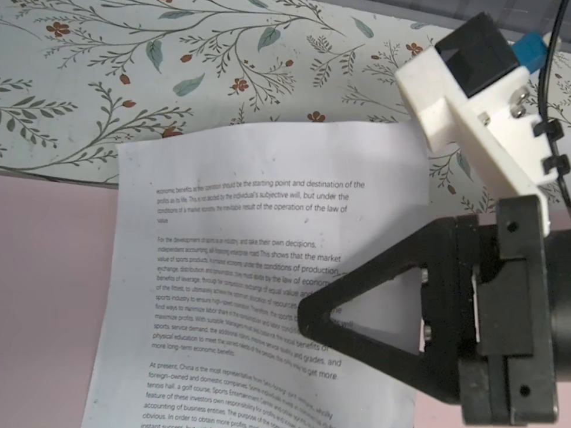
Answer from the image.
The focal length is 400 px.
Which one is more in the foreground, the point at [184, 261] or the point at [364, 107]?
The point at [184, 261]
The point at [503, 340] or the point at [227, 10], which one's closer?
The point at [503, 340]
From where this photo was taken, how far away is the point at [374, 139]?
18.9 cm
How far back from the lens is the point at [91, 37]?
39.8 cm
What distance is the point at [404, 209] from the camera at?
17.6 cm
